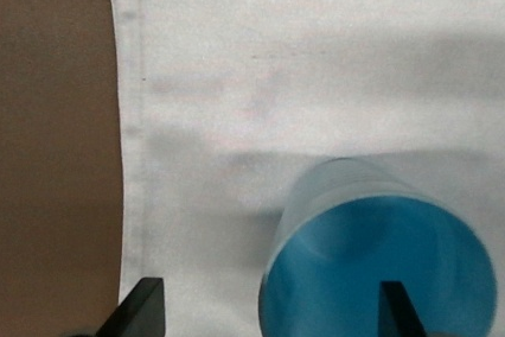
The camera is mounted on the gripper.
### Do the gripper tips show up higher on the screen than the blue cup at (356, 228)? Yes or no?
No.

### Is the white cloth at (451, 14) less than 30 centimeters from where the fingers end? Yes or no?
Yes.

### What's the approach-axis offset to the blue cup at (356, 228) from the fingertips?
6.2 centimeters.

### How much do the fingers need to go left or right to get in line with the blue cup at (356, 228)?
Right by 3.8 centimeters.

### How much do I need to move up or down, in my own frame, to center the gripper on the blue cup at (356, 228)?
Up by 1.2 centimeters.

